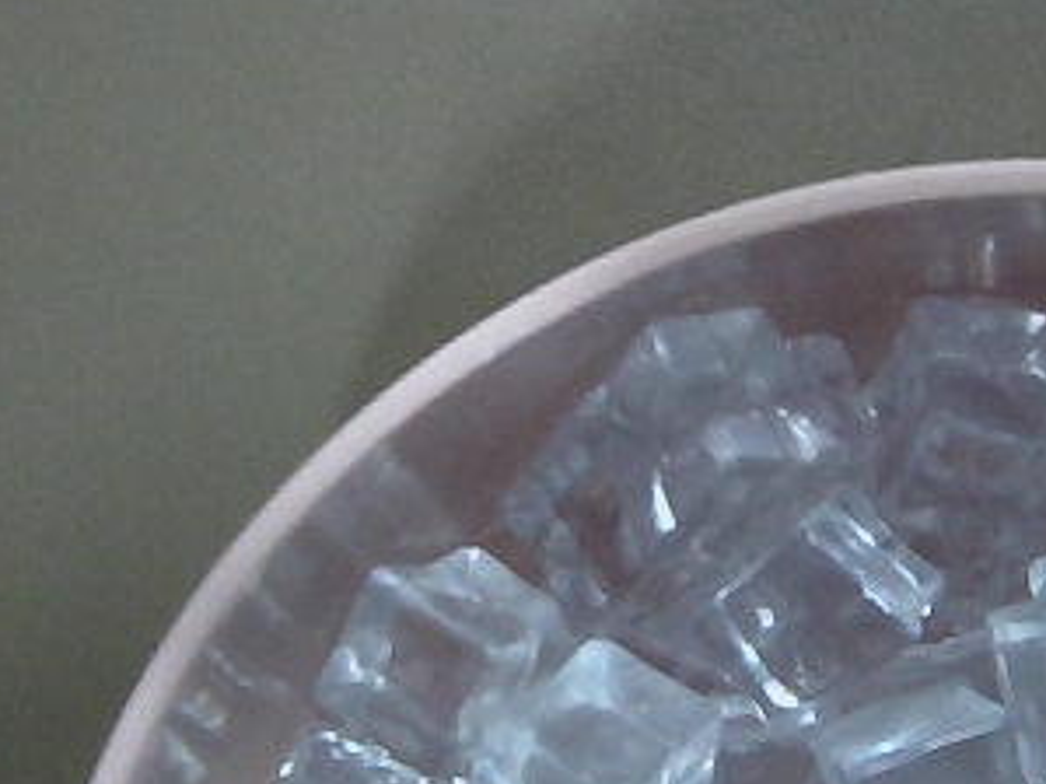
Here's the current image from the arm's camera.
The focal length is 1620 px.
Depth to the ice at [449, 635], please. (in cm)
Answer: 20.0
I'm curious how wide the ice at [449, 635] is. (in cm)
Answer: 2.1
